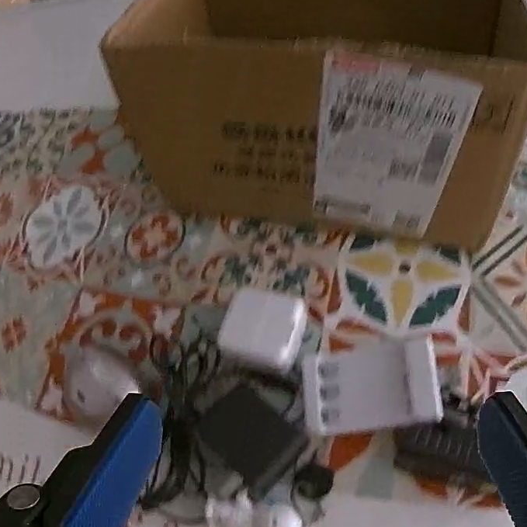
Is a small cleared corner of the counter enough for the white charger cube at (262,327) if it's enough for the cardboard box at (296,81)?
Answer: yes
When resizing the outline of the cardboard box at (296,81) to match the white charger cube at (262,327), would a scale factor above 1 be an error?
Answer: yes
